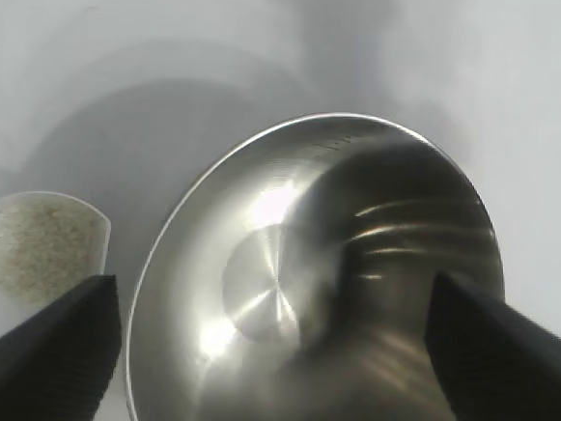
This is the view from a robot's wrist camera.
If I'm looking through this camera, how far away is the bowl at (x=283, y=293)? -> 0.333 m
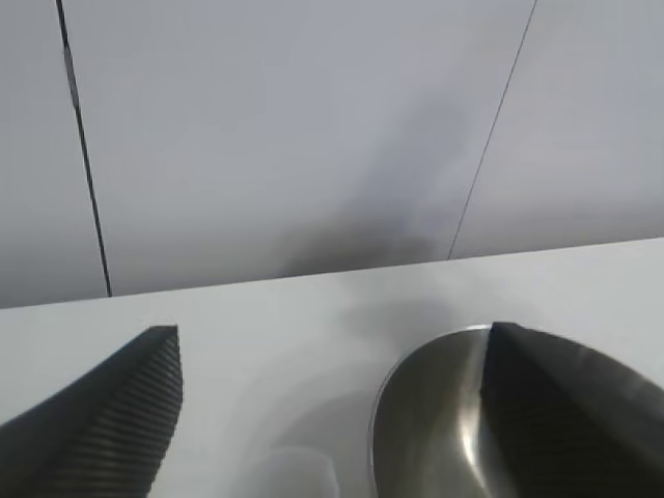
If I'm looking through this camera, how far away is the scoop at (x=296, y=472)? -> 0.354 m
